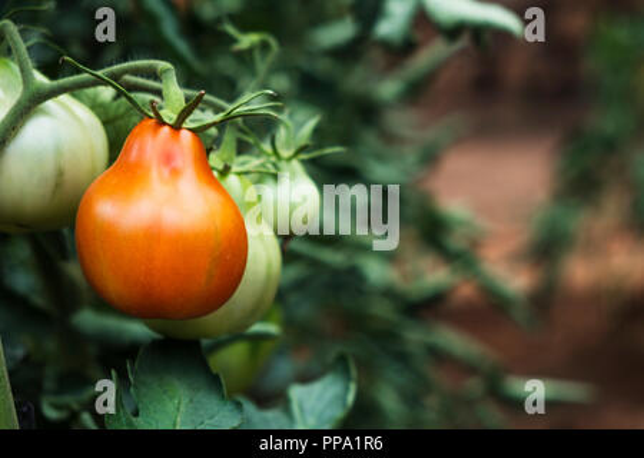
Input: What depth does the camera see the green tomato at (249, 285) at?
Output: 601 mm
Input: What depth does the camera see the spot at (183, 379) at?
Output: 620 mm
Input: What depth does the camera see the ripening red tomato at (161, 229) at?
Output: 536 mm
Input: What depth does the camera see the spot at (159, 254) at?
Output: 538 mm
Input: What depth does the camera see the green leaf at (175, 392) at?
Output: 617 mm
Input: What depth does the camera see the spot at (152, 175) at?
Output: 545 mm
